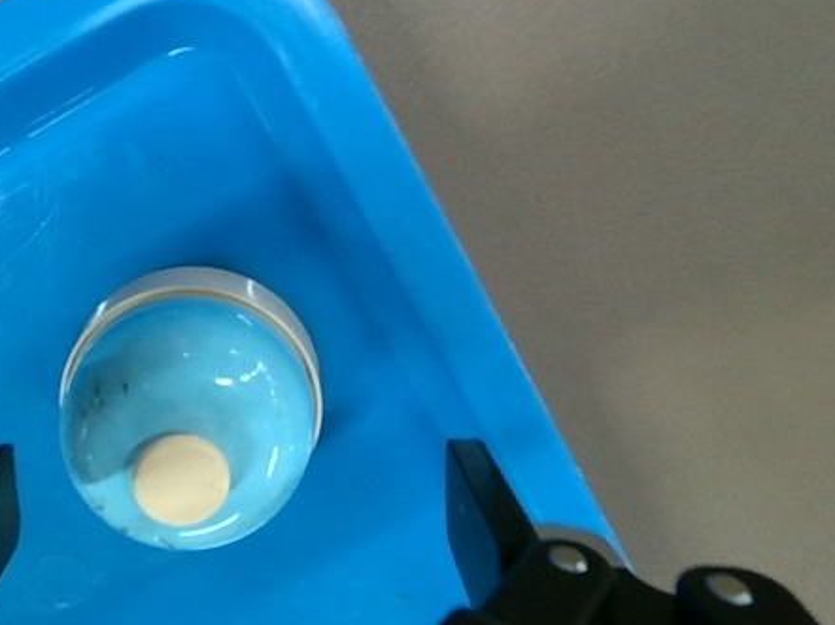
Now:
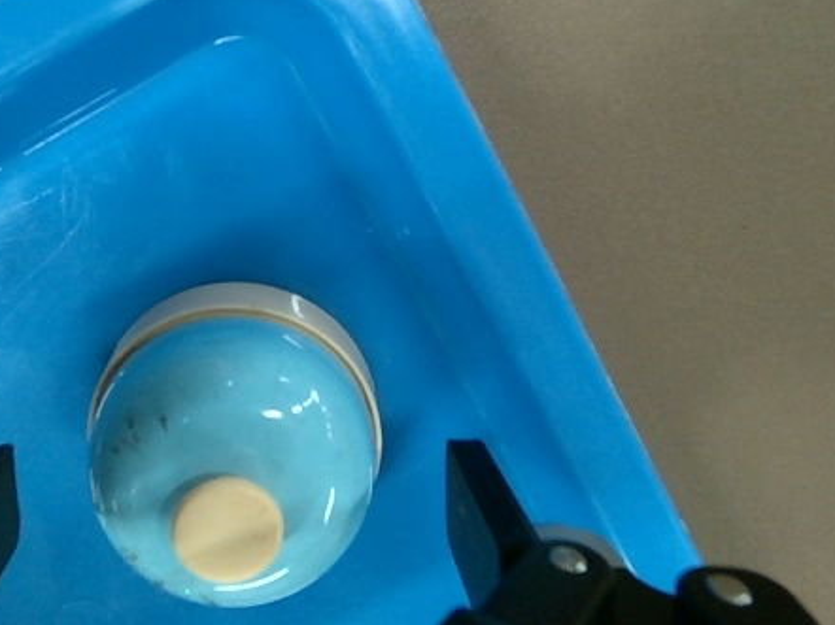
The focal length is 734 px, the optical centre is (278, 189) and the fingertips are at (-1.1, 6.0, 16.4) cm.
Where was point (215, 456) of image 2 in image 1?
[171, 417]
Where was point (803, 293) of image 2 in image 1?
[692, 270]
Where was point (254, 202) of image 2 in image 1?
[207, 196]
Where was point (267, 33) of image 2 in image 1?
[215, 45]
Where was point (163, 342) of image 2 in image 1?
[127, 320]
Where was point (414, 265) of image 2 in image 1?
[349, 251]
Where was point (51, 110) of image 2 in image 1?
[24, 114]
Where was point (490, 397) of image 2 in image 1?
[417, 367]
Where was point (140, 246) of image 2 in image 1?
[107, 235]
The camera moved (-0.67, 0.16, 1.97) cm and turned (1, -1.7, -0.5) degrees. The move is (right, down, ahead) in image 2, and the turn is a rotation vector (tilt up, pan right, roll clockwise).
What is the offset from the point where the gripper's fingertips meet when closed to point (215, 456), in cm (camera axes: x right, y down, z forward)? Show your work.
Same point in image 1: (171, 417)
Lens distortion: small
Without the rotation = (171, 417) rotated by (-1, 1.7, 0.5) degrees = (191, 429)
Disparity in y = 429 - 456 = -27 px
Pixels from centre = 429 - 189 = 240 px
Depth = (focal length * move down - pixels from centre * move ahead) / disparity = (734 * 0.16 - 240 * 1.97) / (-27) = (117.44 - 472.8) / (-27) = -355.36 / (-27) = 13.2 cm
Right of the camera = (x - centre x) * depth / focal length = (215 - 278) * 13.2 / 734 = -1.1 cm
Down from the camera = (y - centre y) * depth / focal length = (456 - 189) * 13.2 / 734 = 4.8 cm
From the fingertips = (right, down, depth) - fingertips = (-1.1, 4.8, 13.2) - (-1.1, 6.0, 16.4) = (0.0, -1.2, -3.2) cm
If I closed now, would that point be between the fingertips? maybe
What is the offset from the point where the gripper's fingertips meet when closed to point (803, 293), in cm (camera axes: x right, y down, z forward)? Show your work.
Same point in image 1: (692, 270)
Lens distortion: small
Without the rotation = (692, 270) rotated by (-1, 1.7, 0.5) degrees = (721, 288)
Disparity in x = 721 - 803 = -82 px
Pixels from centre = 721 - 278 = 443 px
Depth = (focal length * move right - pixels from centre * move ahead) / disparity = (734 * (-0.67) - 443 * 1.97) / (-82) = (-491.78 - 872.71) / (-82) = -1364.49 / (-82) = 16.6 cm
Right of the camera: about 12.1 cm
Down from the camera: about 2.4 cm
From the fingertips = (right, down, depth) - fingertips = (12.1, 2.4, 16.6) - (-1.1, 6.0, 16.4) = (13.2, -3.6, 0.2) cm
If I closed now, would that point be between the fingertips? no
